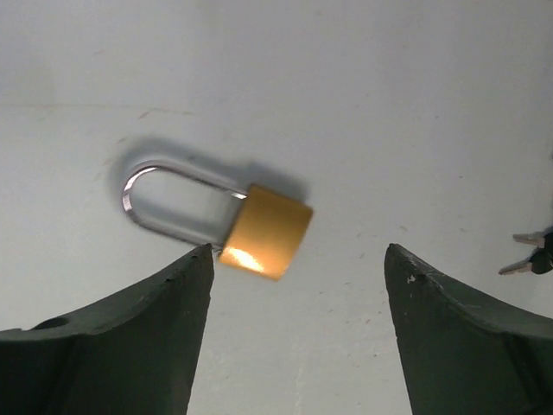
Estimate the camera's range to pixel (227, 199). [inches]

10 inches

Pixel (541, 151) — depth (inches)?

11 inches

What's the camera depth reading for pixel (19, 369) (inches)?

2 inches

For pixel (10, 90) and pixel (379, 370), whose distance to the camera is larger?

pixel (379, 370)

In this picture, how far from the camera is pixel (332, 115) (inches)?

9 inches

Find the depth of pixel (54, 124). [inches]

8 inches

